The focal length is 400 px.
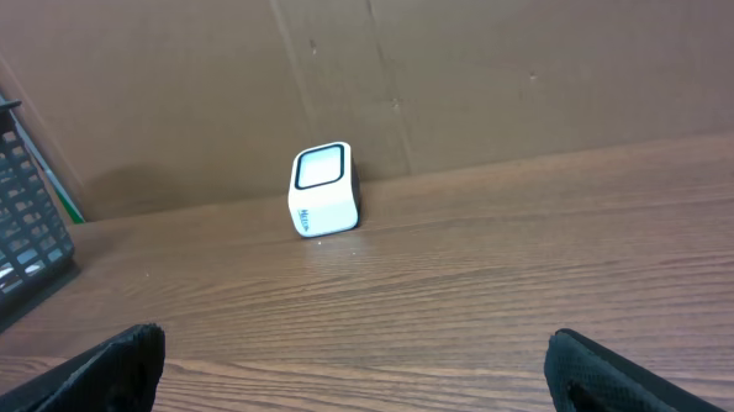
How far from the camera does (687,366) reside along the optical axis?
0.850ft

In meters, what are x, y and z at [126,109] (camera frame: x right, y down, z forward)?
(-0.461, -0.186, 0.747)

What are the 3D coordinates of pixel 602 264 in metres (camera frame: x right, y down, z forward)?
(0.209, 0.052, 0.359)

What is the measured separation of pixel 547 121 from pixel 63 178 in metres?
1.008

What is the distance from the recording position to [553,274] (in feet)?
1.198

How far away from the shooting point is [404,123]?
61.5cm

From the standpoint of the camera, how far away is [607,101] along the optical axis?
527 mm

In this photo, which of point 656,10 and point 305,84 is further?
point 305,84

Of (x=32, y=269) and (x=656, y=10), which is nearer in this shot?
(x=656, y=10)

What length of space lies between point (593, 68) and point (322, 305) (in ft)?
1.464

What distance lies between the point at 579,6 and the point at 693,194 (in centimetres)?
25.2

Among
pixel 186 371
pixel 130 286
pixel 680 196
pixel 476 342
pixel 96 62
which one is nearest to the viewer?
pixel 476 342

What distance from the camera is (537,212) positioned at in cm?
45.8

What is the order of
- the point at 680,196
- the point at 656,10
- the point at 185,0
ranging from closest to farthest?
the point at 680,196
the point at 656,10
the point at 185,0

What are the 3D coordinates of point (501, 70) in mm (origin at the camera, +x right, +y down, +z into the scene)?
(182, -183, 542)

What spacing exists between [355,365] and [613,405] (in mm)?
282

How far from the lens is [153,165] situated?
31.46 inches

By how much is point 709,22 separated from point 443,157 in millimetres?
345

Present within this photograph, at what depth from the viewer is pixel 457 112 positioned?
1.918 ft

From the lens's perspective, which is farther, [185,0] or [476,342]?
[185,0]

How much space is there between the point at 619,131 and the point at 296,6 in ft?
1.576

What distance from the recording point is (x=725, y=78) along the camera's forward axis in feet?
1.582

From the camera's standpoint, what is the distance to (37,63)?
0.754 metres
